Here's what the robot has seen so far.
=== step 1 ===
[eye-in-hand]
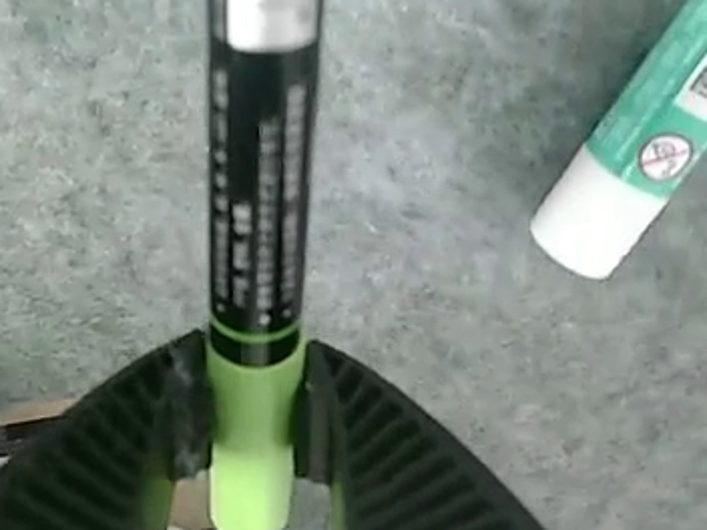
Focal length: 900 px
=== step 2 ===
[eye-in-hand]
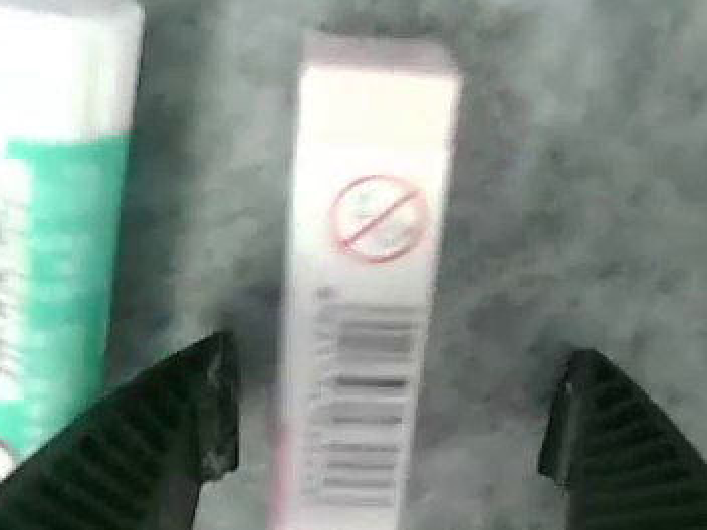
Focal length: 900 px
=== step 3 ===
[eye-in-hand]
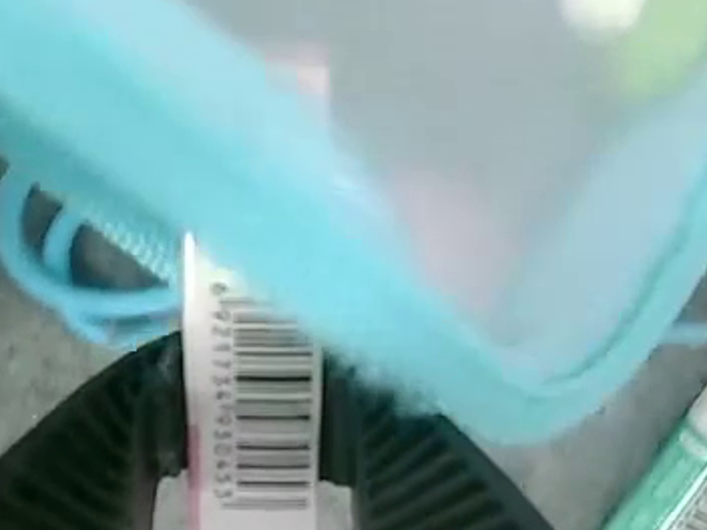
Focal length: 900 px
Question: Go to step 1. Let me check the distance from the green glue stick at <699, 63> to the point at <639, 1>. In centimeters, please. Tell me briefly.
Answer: That's roughly 1.9 centimeters.

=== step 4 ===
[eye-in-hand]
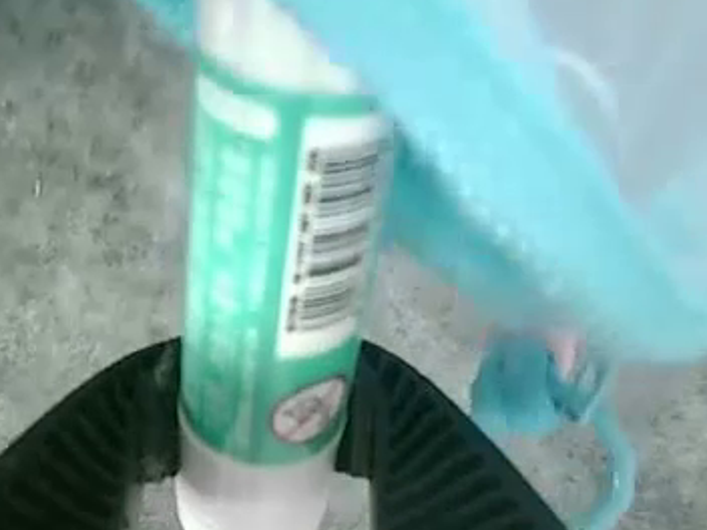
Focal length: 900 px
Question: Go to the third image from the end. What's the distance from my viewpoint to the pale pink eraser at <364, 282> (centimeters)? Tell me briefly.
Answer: Its depth is about 9.7 centimeters.

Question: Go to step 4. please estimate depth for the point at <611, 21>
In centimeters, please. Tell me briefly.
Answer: The point at <611, 21> sits about 16.4 centimeters away.

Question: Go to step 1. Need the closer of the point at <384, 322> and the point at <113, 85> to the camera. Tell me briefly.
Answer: The point at <113, 85> is closer.

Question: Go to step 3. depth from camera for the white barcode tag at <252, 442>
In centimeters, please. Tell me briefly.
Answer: I'd say 11.8 centimeters.

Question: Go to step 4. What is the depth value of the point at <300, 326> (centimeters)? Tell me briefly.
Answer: The point at <300, 326> sits about 9.0 centimeters away.

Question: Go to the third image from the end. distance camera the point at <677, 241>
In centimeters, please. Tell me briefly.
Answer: About 11.4 centimeters from the camera.

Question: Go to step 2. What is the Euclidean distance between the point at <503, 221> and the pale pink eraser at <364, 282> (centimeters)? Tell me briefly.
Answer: Approximately 2.4 centimeters.

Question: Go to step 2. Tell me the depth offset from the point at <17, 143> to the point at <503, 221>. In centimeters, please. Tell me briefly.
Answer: 2.5 centimeters farther.

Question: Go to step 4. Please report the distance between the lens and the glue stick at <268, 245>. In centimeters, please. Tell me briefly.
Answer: Roughly 8.2 centimeters from the viewpoint.

